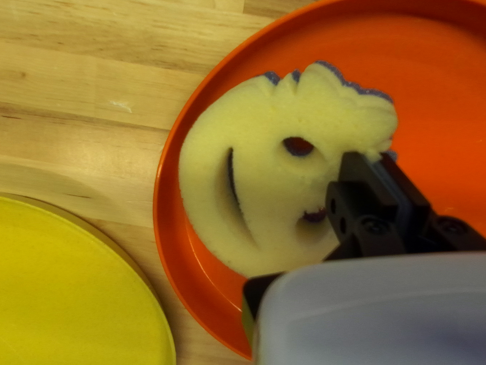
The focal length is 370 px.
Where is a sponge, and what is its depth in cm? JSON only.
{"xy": [257, 169], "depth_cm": 16.1}
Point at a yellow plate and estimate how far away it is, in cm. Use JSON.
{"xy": [5, 281], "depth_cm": 27.4}
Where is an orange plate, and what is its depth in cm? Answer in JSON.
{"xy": [474, 112], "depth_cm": 21.1}
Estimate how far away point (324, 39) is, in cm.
20.1
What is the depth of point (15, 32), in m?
0.212
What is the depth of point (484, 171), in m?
0.222
